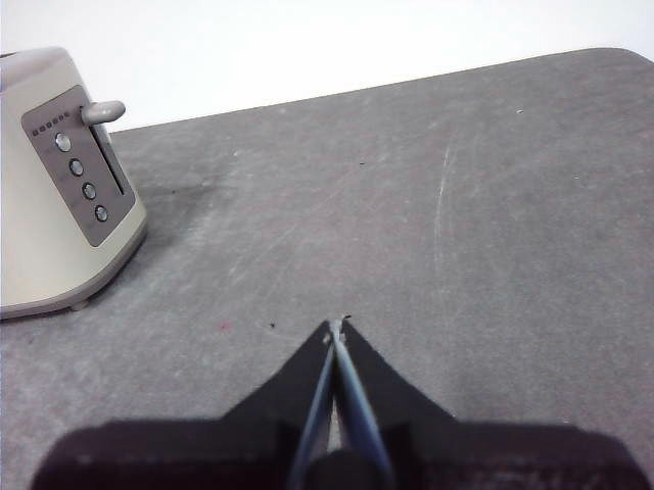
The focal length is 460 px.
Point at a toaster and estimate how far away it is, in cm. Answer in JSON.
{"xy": [74, 211], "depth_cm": 34.9}
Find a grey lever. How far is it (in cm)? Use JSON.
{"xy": [98, 112], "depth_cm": 36.0}
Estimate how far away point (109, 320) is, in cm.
35.6
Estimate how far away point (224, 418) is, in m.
0.079
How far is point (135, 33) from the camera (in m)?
0.703
